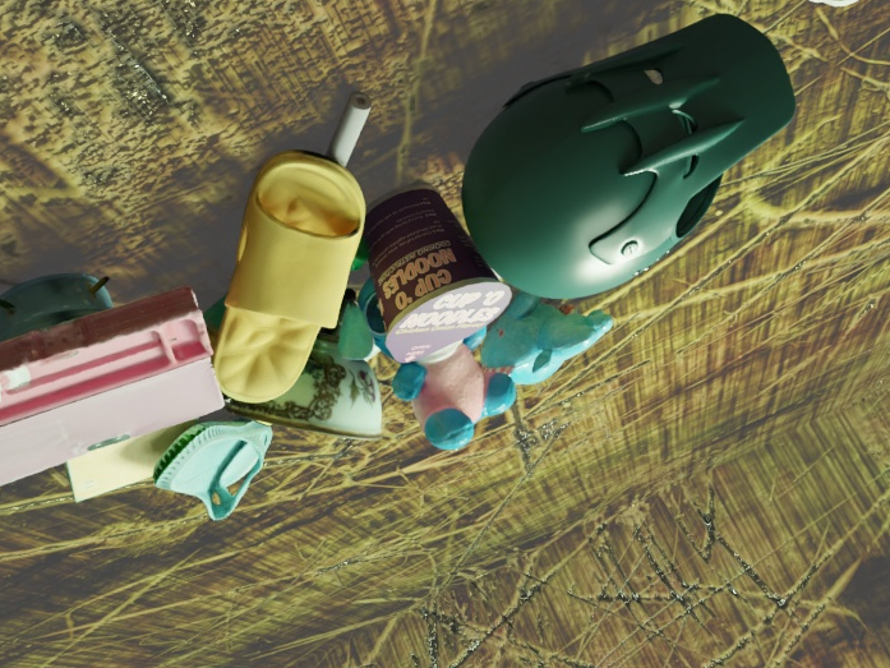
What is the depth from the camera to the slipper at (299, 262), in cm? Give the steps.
Edge pixels: (318, 155), (253, 403)
Actual span parallel to the image plane ≈ 21.6 cm
Span in the image = √((318 - 253)² + (403 - 155)²) = 256 px
Focal length ≈ 1170 px
Distance from the camera = focal length · actual span / span in the image = 1170 · 21.6 / 256 = 98.7 cm
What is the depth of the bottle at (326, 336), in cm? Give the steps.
Edge pixels: (205, 323), (367, 259)
Actual span parallel to the image plane ≈ 16.1 cm
Span in the image = √((367 - 205)² + (323 - 259)²) = 174 px
Distance from the camera = focal length · actual span / span in the image = 1170 · 16.1 / 174 = 108.3 cm
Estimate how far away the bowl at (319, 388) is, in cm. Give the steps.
Edge pixels: (227, 402), (382, 427)
Actual span parallel to the image plane ≈ 15.8 cm
Span in the image = √((382 - 227)² + (427 - 402)²) = 157 px
Distance from the camera = focal length · actual span / span in the image = 1170 · 15.8 / 157 = 117.7 cm
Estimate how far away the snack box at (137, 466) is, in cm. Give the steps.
Edge pixels: (65, 465), (191, 425)
Actual span parallel to the image plane ≈ 14.1 cm
Span in the image = √((191 - 65)² + (465 - 425)²) = 132 px
Distance from the camera = focal length · actual span / span in the image = 1170 · 14.1 / 132 = 125.0 cm
